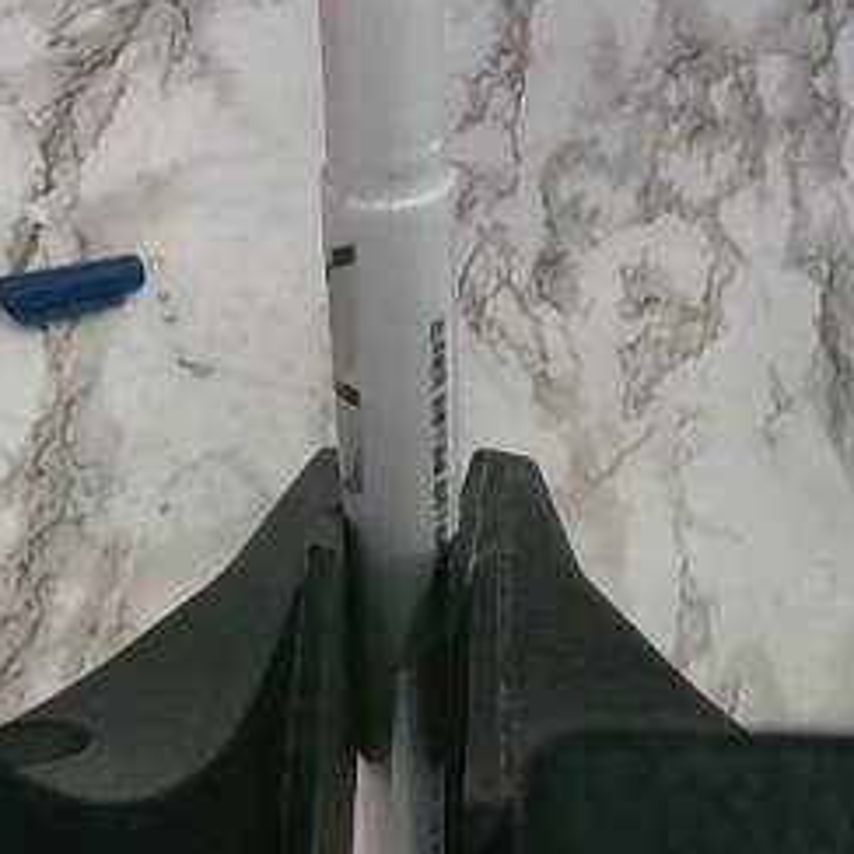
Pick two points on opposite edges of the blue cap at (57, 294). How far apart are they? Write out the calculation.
True size ≈ 4.2 cm
Edges: (0, 305), (144, 280)
Size in the image = √((144 - 0)² + (305 - 280)²) = 146 px
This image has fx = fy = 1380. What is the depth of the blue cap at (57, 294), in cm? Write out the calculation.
Distance from the camera = focal length · true size / size in the image = 1380 · 4.2 / 146 = 39.7 cm
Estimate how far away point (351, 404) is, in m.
0.106
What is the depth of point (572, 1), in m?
0.568
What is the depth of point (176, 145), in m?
0.440
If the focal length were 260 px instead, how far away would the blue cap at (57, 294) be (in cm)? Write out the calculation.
Distance from the camera = focal length · true size / size in the image = 260 · 4.2 / 146 = 7.5 cm
